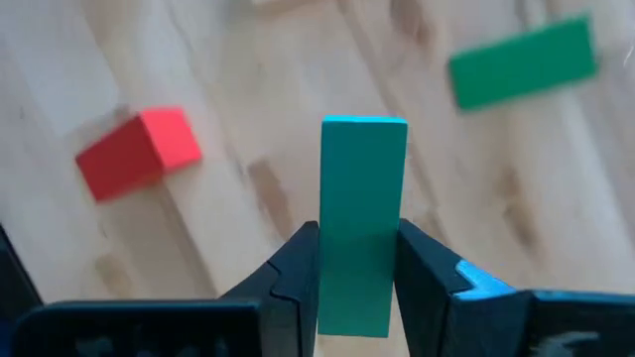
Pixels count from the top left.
1. How much jaw opening does the green block seen at (523, 61) require in cm? Leave out the unit.
2.8
2. Estimate the distance between the camera and the red block seen at (140, 152). Measure in cm. Leave out the unit.
15.5
3. How much distance lies between the teal-green block seen at (362, 218) and the green block seen at (523, 61), point to point in cm? Leave out the unit.
12.4
